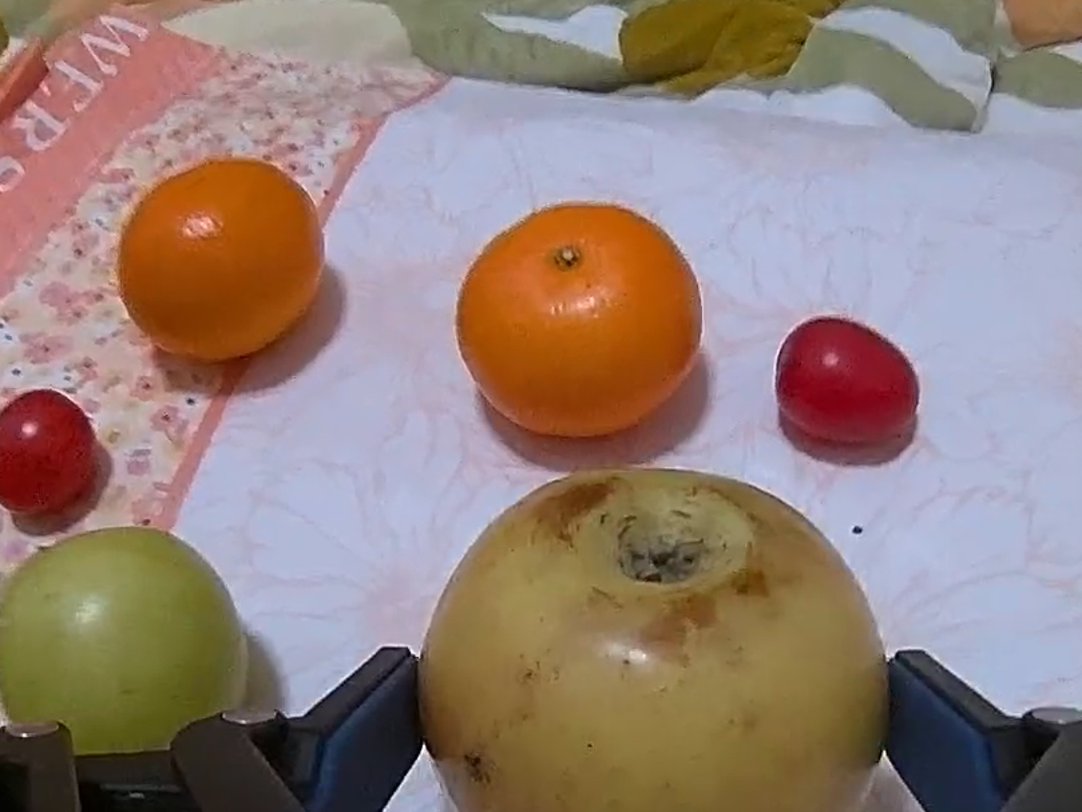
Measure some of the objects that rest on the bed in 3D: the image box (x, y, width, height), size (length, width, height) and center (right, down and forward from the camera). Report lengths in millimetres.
- red cherry tomato: [776, 317, 143, 128], [32, 24, 24], [71, -3, 230] mm

